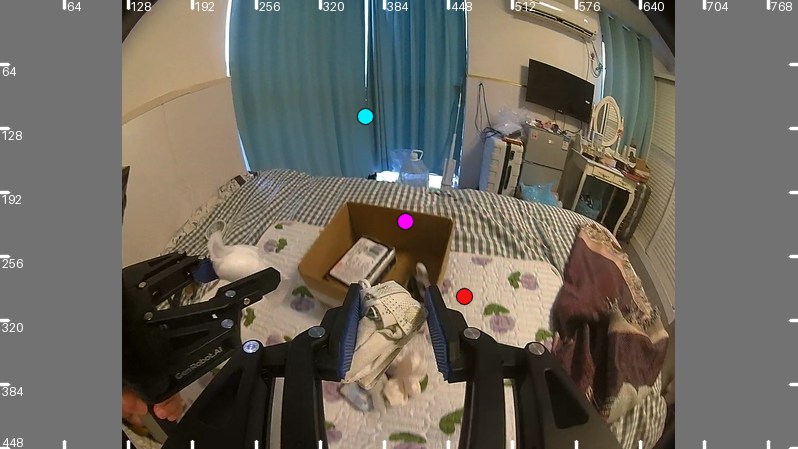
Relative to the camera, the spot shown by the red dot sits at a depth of 0.389 metres.
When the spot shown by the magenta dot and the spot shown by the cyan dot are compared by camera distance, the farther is the spot shown by the cyan dot.
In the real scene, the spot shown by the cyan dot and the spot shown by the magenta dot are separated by 1.855 metres, point to point.
